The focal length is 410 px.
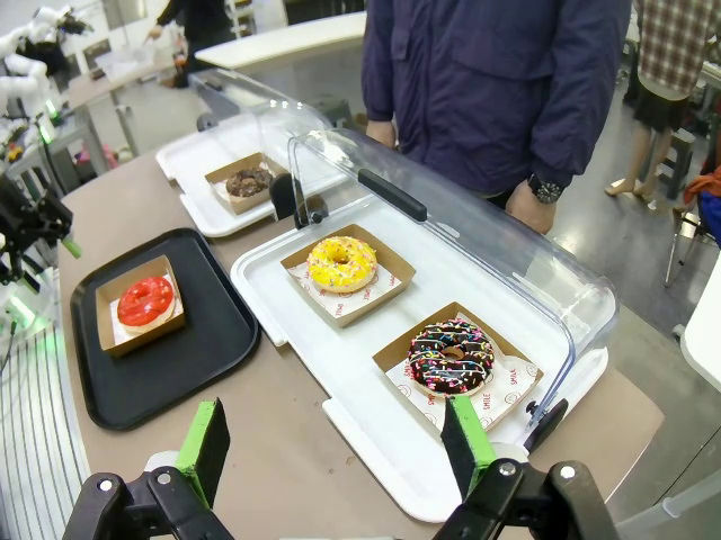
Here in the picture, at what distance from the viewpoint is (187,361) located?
475mm

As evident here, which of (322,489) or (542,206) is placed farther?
(542,206)

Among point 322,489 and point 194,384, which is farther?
point 194,384

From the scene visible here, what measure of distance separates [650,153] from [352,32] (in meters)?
1.643

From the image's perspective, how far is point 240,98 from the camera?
2.002ft

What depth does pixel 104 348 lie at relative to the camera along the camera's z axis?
463mm

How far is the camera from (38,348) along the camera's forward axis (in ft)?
2.000

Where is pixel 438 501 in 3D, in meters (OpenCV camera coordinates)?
(0.072, 0.208, 0.336)

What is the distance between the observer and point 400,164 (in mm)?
422

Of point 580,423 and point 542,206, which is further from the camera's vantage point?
point 542,206

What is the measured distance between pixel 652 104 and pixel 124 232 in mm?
2178

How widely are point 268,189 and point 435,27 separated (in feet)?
1.261

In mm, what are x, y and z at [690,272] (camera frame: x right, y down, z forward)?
(1606, -25, 1533)

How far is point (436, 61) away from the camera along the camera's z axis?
0.568 m

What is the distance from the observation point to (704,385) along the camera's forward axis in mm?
1107

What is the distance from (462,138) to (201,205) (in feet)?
1.553

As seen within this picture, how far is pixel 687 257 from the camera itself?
160.6 cm
